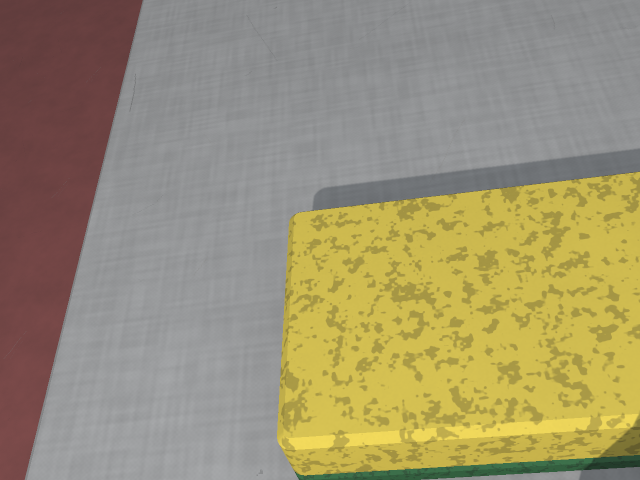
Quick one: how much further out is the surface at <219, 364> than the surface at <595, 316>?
about 41 millimeters
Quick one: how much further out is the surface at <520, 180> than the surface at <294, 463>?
about 62 millimeters
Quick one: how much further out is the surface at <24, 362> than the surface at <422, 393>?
about 1039 millimeters
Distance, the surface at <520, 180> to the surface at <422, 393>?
about 96 millimeters
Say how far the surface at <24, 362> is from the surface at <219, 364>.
about 1108 millimeters
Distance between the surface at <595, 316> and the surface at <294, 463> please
about 78 millimeters
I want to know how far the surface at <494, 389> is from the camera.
about 162 millimeters
